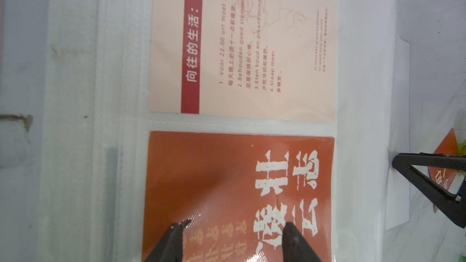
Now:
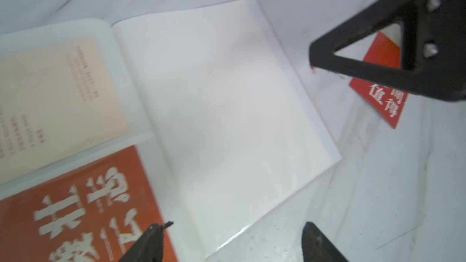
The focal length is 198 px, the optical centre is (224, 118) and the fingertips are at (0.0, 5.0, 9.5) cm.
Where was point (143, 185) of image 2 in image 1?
[327, 180]
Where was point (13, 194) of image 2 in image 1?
[248, 133]
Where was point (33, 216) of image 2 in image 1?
[256, 165]
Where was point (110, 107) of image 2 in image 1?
[328, 89]
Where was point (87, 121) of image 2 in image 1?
[312, 92]
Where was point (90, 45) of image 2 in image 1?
[332, 13]
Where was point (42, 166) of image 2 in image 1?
[273, 117]
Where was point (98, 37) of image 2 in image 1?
[336, 8]
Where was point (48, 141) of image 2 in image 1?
[282, 94]
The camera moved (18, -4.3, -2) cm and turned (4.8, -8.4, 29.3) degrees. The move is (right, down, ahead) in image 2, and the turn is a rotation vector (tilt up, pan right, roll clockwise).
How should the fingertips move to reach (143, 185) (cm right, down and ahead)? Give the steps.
Match in image 1: (327, 180)
Lens distortion: small
Without the rotation = (327, 180) rotated by (-4.8, 8.4, -29.3) degrees = (393, 131)
Parallax in x = 393 - 143 = 250 px
Pixels from centre = 393 - 224 = 169 px
Depth = (focal length * move right - pixels from centre * move ahead) / parallax = (198 * 18 - 169 * (-2)) / 250 = (3564 - (-338)) / 250 = 3902 / 250 = 15.6 cm
Right of the camera ≈ -6.4 cm
Down from the camera ≈ 4.9 cm
From the fingertips = (right, down, depth) - fingertips = (-6.4, 4.9, 15.6) - (0.0, 5.0, 9.5) = (-6.4, -0.1, 6.1) cm
If I closed now, would that point be between the fingertips? no
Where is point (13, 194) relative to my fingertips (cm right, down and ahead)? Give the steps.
Match in image 1: (248, 133)
Lens distortion: small
Without the rotation = (248, 133) rotated by (-4.8, 8.4, -29.3) degrees = (286, 128)
Parallax in x = 286 - 13 = 273 px
Pixels from centre = 286 - 224 = 62 px
Depth = (focal length * move right - pixels from centre * move ahead) / parallax = (198 * 18 - 62 * (-2)) / 273 = (3564 - (-124)) / 273 = 3688 / 273 = 13.5 cm
Right of the camera ≈ -14.5 cm
Down from the camera ≈ 4.9 cm
From the fingertips = (right, down, depth) - fingertips = (-14.5, 4.9, 13.5) - (0.0, 5.0, 9.5) = (-14.5, -0.1, 4.0) cm
If I closed now, would that point be between the fingertips? no
